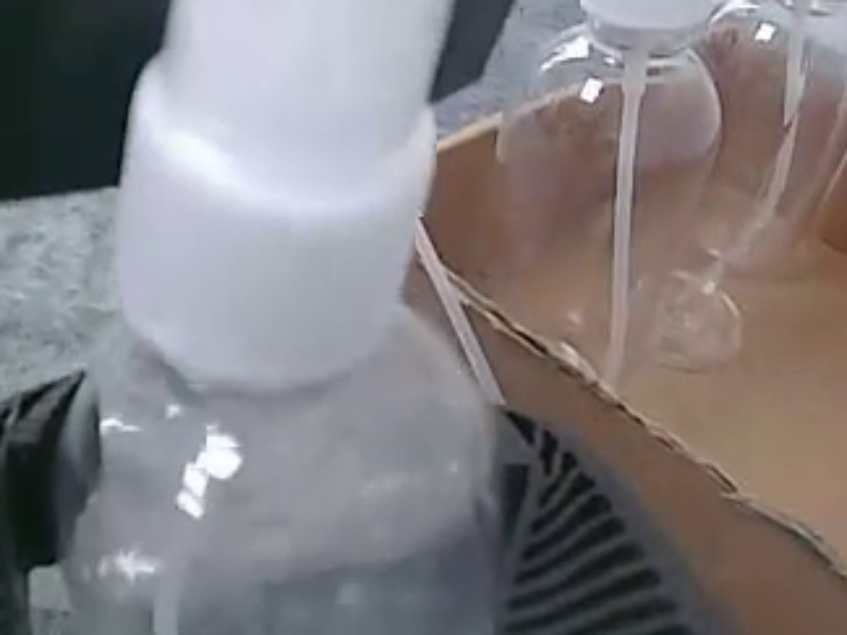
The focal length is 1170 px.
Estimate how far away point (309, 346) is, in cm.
9.2
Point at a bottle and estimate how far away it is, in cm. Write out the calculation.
Pixel: (613, 129)
Edge pixels: (548, 52), (717, 108)
Apparent span = sqrt((717 - 548)^2 + (108 - 52)^2) = 178 px
Physical span: about 3.4 cm
Depth = focal length * physical span / apparent span = 1170 * 3.4 / 178 = 22.3 cm
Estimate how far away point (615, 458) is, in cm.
22.3
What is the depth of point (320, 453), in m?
0.100
